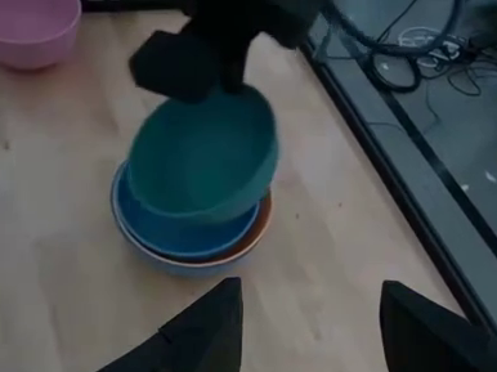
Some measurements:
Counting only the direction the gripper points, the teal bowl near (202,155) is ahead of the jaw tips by 33.5cm.
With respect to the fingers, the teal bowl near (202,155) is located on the left.
